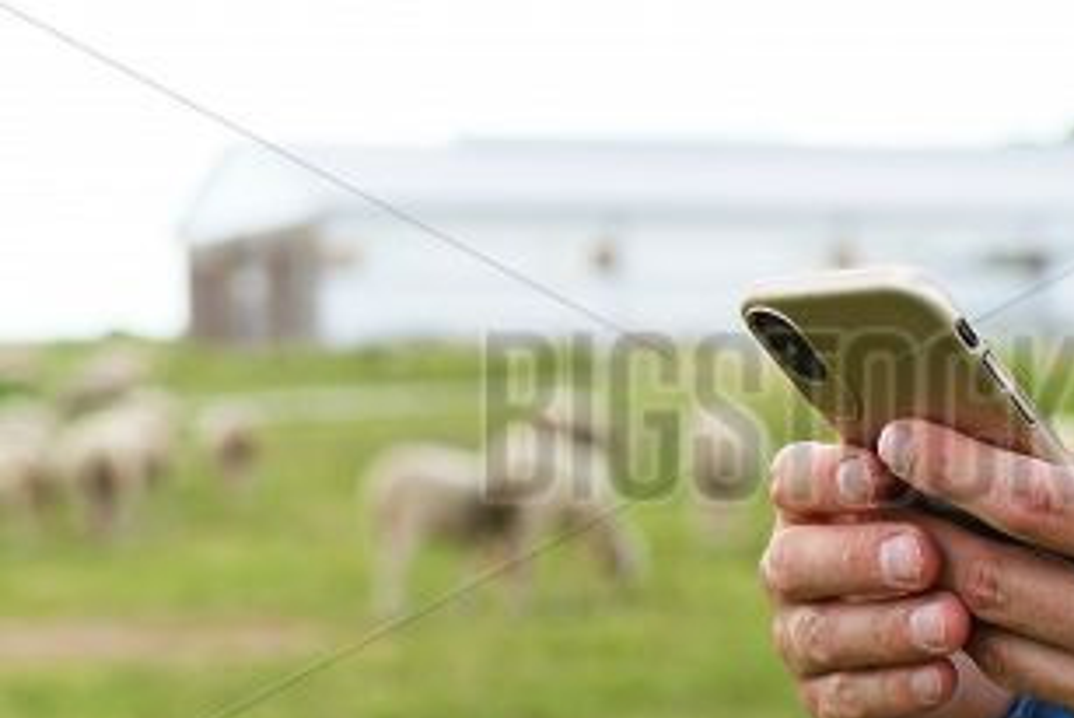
### Compute the depth of the smartphone seen at x=893, y=359 in camera coordinates.
A: 1.00m
B: 0.26m
C: 0.64m
D: 0.41m
A

